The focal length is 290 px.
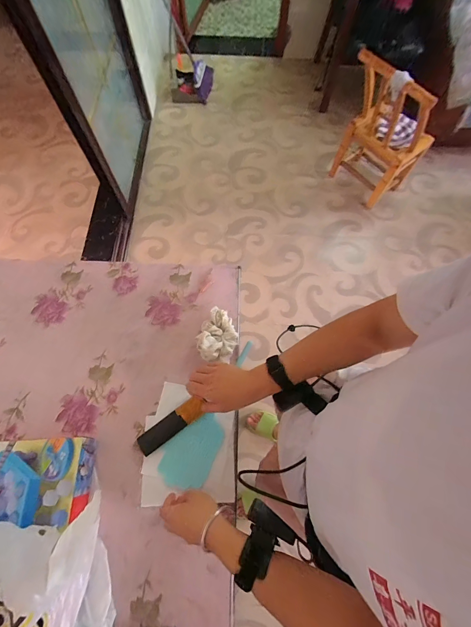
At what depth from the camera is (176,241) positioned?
165.4 centimetres

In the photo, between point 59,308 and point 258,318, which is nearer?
point 59,308

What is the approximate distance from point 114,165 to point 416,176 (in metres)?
1.866

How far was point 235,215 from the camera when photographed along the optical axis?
1716 millimetres

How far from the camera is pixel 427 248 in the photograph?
1.666 m

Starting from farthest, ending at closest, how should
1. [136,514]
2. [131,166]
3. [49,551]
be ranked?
[131,166] → [136,514] → [49,551]

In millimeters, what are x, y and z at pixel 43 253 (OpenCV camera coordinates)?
(-1118, -354, 1668)

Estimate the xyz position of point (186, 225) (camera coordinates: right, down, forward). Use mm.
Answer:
(-279, -514, 1652)

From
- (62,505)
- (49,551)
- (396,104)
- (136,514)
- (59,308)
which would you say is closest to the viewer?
(49,551)

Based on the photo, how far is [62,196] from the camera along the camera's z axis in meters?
1.696

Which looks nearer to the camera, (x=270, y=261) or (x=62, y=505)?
(x=62, y=505)

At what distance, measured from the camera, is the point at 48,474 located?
0.476 m

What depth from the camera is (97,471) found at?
20.41 inches

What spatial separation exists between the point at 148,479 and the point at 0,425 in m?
0.312

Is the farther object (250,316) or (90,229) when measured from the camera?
(90,229)

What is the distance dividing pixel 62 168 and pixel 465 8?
265.9cm

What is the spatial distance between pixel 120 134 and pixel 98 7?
544 mm

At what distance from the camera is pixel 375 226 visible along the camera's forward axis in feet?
5.743

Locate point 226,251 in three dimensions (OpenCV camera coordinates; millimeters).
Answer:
(-52, -357, 1624)

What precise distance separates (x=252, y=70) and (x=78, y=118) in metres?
1.601

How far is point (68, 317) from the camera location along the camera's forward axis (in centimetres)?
64.3

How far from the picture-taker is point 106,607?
1.492 feet

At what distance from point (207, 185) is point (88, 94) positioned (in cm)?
69.7
